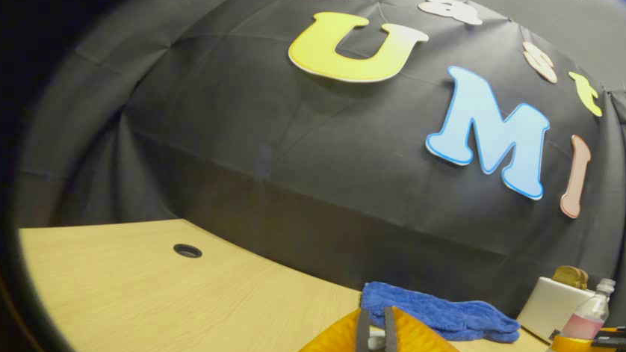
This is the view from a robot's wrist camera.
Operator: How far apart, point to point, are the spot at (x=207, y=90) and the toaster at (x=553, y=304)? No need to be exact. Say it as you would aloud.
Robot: forty-two inches
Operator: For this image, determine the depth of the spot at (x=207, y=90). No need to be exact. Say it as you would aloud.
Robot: twenty-two inches
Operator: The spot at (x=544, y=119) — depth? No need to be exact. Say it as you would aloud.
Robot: eighteen inches
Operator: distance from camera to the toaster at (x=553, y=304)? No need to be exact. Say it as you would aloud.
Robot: ten inches
